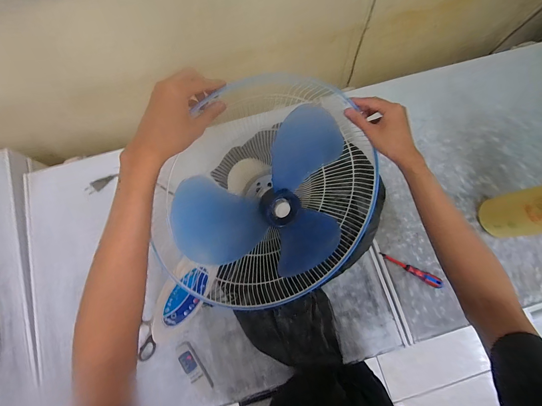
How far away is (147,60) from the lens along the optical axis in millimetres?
850

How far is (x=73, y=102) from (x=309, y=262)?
0.928m

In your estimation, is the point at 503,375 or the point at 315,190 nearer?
the point at 503,375

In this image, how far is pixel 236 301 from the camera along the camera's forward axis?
54.3cm

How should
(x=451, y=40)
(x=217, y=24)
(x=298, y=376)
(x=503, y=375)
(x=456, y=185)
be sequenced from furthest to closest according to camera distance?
(x=451, y=40) → (x=217, y=24) → (x=456, y=185) → (x=298, y=376) → (x=503, y=375)

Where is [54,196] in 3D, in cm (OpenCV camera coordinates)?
(-59.7, -1.8, 70.1)

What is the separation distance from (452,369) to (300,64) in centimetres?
174.3

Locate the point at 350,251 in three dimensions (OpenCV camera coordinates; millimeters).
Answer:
(189, 115, 603)

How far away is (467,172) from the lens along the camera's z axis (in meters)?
0.688

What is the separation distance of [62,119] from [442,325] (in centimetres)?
129.9

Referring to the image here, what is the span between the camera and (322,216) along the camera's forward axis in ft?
1.990

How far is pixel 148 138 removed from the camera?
30.6 cm

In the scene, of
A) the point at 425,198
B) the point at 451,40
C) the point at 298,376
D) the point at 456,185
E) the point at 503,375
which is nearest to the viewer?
the point at 503,375

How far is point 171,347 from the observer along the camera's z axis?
58.5cm

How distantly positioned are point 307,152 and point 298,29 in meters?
0.573

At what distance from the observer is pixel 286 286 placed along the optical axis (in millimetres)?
596

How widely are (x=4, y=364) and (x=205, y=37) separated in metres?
1.041

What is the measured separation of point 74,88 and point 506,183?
1332 millimetres

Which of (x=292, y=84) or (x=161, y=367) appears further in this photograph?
(x=161, y=367)

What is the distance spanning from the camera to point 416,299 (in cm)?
63.4

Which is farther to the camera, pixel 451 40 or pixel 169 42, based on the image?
pixel 451 40

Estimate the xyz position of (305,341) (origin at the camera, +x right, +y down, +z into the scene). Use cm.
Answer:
(8.0, 32.1, 58.7)

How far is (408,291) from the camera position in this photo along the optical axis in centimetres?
63.7
